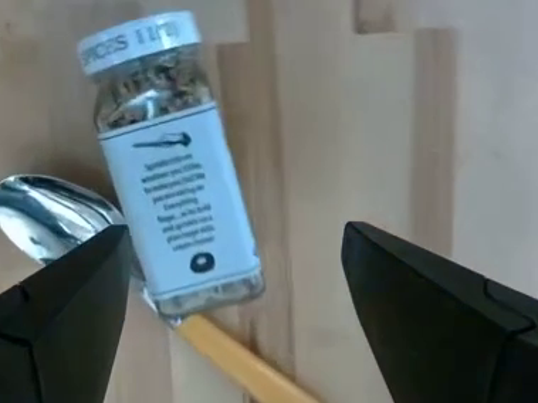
To move the spoon at (x=50, y=219) onto the spot of the white lid at (x=141, y=43) by the shortest path, which way does it go in the image, right or left? -> right
With sorted(objs, key=lambda o: o.x), would the spoon at (x=50, y=219) appear after or before a detection at the image's centre column? -> before
Suppose the image is rotated 180 degrees. Which of the white lid at (x=141, y=43) or the spoon at (x=50, y=219) would end up nearer the bottom edge? -> the white lid
